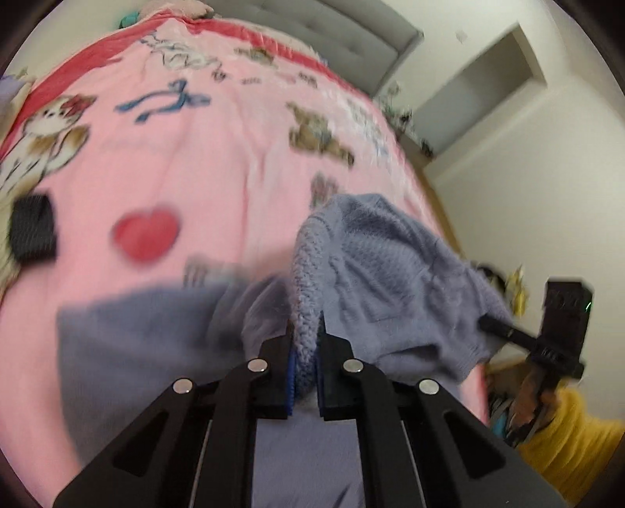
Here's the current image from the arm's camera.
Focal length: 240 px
From the viewpoint of this photo, the surface at (181, 279) is 22 centimeters away.
Relative to the camera, the lilac sweater at (394, 281) sits at a depth of 20 centimeters.
The surface at (366, 76) appears at a camera distance of 114 centimeters.
The depth of the surface at (506, 190) is 163 centimeters.
Looking through the camera, the surface at (153, 177) is about 24 centimeters away.
The extra depth of the surface at (360, 121) over the surface at (128, 157) is 52 centimeters.
The surface at (230, 63) is at a depth of 49 centimeters.
